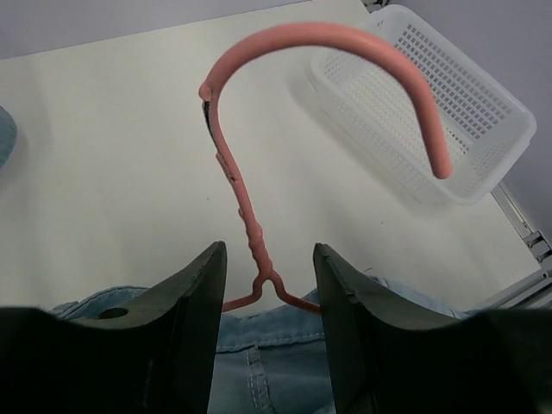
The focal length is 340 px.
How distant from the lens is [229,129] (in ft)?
1.948

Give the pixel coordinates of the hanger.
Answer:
[310,32]

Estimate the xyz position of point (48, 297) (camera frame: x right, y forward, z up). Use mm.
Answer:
(-312, 454, -119)

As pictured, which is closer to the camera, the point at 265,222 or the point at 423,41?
the point at 265,222

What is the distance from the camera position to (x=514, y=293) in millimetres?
569

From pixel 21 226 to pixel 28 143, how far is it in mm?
139

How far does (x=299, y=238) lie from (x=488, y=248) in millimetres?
344

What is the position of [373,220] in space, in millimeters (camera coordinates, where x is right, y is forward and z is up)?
(163, 574, -17)

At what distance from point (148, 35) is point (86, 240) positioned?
0.411m

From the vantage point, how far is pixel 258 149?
588 millimetres

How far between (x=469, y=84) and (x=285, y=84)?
34.1 centimetres

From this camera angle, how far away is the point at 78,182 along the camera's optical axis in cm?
51.7

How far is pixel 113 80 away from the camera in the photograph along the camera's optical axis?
1.945ft

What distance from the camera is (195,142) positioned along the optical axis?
1.882 ft

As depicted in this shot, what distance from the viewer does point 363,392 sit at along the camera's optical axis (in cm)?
7.6

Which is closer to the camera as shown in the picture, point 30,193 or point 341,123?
point 30,193

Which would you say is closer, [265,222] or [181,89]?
[265,222]

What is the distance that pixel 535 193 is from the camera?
2.106 feet
